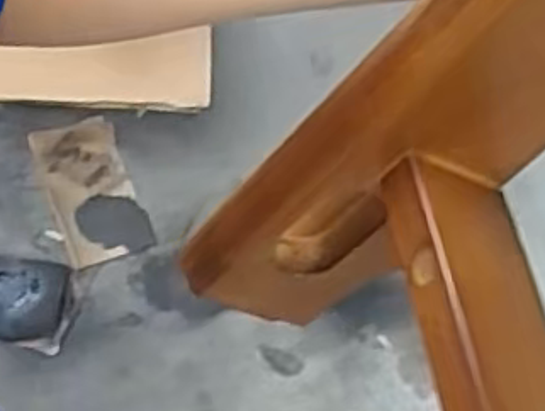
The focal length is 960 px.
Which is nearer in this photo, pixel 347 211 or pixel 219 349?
pixel 347 211

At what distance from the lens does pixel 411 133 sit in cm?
33.4

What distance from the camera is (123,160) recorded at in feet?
5.998

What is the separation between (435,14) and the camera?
1.008 ft

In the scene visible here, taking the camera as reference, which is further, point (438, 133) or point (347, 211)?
point (347, 211)

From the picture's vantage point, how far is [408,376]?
1.662 meters

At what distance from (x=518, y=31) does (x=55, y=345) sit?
141.9 cm

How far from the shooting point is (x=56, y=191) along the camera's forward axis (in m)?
1.787

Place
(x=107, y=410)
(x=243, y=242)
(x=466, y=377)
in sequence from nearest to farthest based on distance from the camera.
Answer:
(x=466, y=377) → (x=243, y=242) → (x=107, y=410)

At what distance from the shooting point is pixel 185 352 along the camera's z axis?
1.659 metres

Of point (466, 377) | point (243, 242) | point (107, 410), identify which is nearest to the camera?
point (466, 377)

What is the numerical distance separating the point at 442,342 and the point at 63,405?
1.384 m

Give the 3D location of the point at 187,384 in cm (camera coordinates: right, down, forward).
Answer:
(-14.4, 30.2, 163.5)

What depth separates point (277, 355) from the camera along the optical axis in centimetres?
166.7

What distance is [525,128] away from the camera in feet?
1.095

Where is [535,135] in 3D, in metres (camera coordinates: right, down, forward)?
(0.090, -0.024, 0.338)

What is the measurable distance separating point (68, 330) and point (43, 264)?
13.5 centimetres

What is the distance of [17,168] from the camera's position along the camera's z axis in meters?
1.800

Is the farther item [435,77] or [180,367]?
[180,367]

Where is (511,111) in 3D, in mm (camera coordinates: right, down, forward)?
(79, -32, 328)

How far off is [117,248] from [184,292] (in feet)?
0.498

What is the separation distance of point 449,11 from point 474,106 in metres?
0.038

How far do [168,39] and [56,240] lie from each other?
0.430 metres
